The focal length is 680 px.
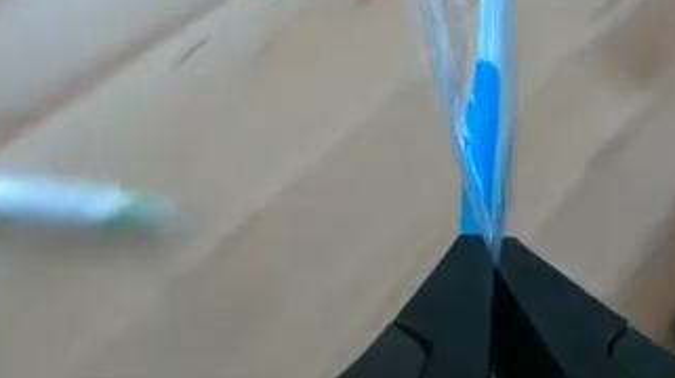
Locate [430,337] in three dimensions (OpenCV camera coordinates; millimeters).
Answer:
(10, 16, 72)

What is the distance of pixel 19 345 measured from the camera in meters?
0.256

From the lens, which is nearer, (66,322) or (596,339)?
(596,339)

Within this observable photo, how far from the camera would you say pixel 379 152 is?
30.5 cm

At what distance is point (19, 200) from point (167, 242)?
0.179 ft

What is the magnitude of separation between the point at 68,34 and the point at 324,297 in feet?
0.526

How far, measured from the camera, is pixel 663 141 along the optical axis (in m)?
0.329

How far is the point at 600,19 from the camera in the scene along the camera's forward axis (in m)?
0.356

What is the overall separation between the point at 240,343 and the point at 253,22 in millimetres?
149

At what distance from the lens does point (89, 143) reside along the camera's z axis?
0.949ft

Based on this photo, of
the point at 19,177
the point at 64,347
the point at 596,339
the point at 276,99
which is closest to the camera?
the point at 596,339

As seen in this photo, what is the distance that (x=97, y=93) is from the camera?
298 millimetres

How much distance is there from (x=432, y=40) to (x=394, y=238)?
0.352ft

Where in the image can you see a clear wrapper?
(448, 7)

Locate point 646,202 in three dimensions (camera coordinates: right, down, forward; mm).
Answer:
(148, 7, 313)

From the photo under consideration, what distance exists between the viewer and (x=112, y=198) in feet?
0.910

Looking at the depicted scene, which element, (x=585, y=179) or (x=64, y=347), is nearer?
(x=64, y=347)

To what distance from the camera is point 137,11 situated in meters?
0.318
